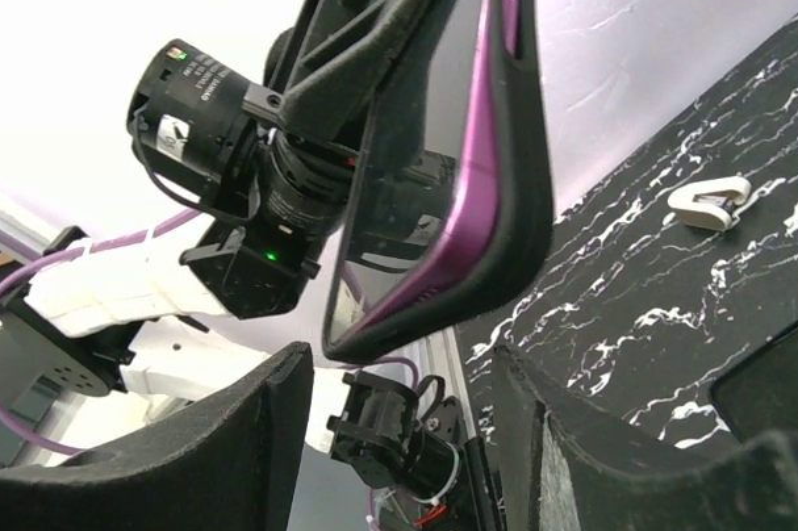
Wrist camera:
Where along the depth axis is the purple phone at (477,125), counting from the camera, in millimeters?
The purple phone at (477,125) sits about 94 millimeters away.
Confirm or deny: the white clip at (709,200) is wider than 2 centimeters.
Yes.
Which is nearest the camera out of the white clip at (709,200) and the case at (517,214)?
It's the case.
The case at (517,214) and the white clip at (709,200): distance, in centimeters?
Looks like 50.1 centimeters.
